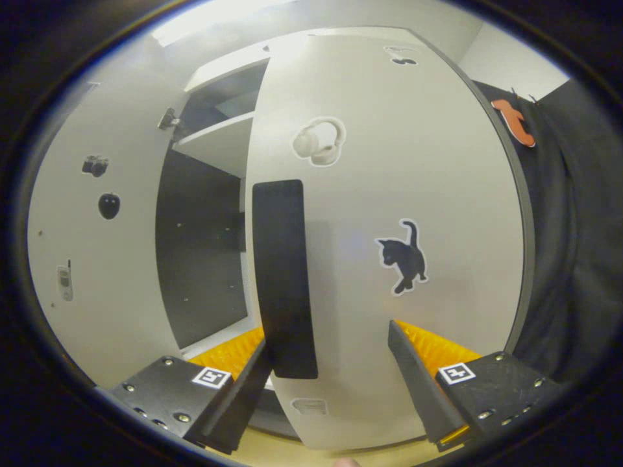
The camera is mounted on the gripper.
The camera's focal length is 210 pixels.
* **the spot at pixel <212, 239> z-depth:** 0.436 m
* **the spot at pixel <315, 205> z-depth:** 0.158 m
* **the spot at pixel <210, 218> z-depth:** 0.434 m
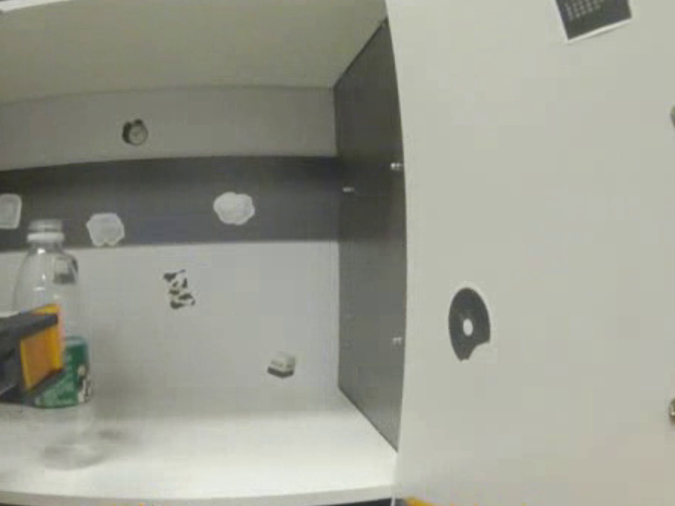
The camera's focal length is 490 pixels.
* **the spot at pixel <364, 237> z-depth:** 0.511 m
* **the spot at pixel <111, 280> z-depth:** 0.533 m
* **the spot at pixel <146, 215> z-depth:** 0.554 m
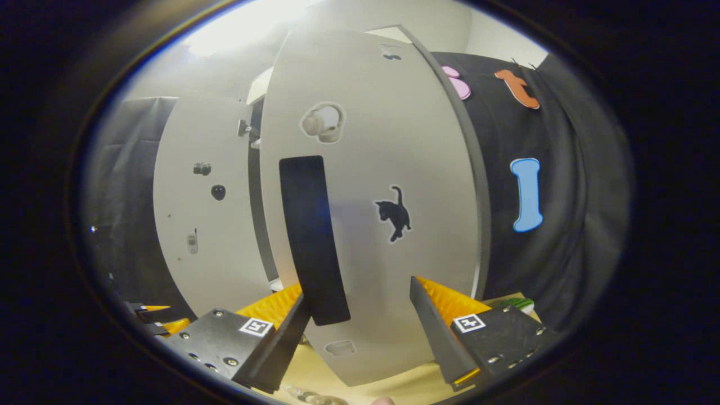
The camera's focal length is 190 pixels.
* **the spot at pixel <273, 269> z-depth:** 0.432 m
* **the spot at pixel <471, 321> z-depth:** 0.060 m
* **the spot at pixel <210, 193> z-depth:** 0.285 m
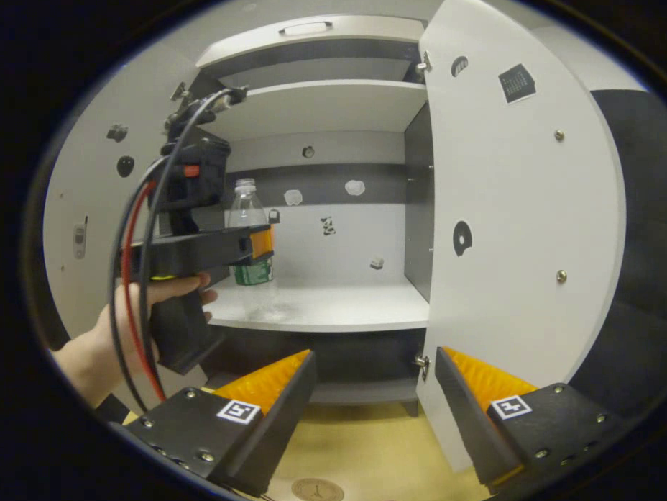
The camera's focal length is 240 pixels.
* **the spot at pixel <526, 235> z-depth:** 0.127 m
* **the spot at pixel <284, 133> z-depth:** 0.563 m
* **the spot at pixel <229, 353> z-depth:** 0.546 m
